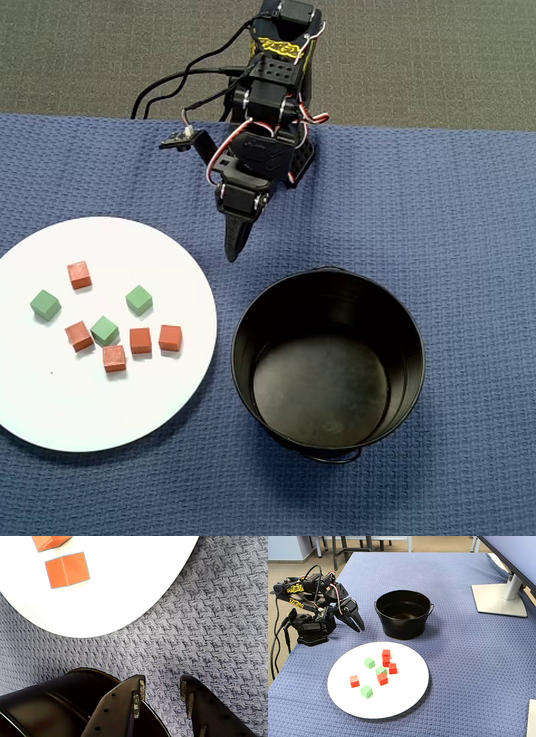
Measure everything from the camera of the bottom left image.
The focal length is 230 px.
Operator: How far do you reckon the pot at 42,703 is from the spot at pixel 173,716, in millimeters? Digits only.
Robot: 109
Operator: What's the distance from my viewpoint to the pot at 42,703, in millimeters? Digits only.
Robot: 140
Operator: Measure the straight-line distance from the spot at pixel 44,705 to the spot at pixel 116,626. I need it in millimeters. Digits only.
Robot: 77
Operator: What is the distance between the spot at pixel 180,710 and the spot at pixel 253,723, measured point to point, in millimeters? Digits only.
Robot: 64
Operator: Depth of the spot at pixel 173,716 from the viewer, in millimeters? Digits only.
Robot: 186
